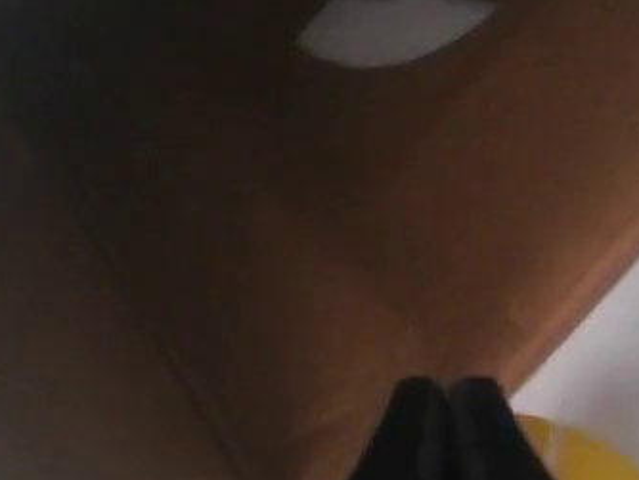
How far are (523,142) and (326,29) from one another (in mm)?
69

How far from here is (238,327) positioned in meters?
0.219

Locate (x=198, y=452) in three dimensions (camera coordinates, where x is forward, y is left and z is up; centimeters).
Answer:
(19.6, 2.4, -4.2)

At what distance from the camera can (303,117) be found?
235 mm

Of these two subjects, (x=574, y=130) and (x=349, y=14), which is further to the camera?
(x=349, y=14)

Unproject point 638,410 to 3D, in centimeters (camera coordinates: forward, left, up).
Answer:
(17.2, -5.9, -3.2)

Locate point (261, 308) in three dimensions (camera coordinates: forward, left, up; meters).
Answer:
(0.218, 0.013, -0.016)

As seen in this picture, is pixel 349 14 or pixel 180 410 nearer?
pixel 180 410

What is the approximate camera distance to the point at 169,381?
0.213 metres

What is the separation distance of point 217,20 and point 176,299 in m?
0.083

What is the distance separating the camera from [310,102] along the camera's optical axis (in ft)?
0.773

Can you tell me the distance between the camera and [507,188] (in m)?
0.197

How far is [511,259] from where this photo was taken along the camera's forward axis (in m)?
0.191

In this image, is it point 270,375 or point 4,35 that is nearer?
point 270,375

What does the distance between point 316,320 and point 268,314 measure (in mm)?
13

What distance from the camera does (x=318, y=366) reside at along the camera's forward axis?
20.5 cm

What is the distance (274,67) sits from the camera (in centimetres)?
24.7

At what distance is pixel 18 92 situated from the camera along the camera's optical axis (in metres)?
0.295

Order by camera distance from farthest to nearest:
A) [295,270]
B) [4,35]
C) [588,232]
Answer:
[4,35] > [295,270] > [588,232]

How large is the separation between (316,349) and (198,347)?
32 mm

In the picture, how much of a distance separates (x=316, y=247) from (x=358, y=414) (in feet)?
0.135

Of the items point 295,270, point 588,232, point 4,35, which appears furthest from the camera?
point 4,35

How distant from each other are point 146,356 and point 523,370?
0.084m
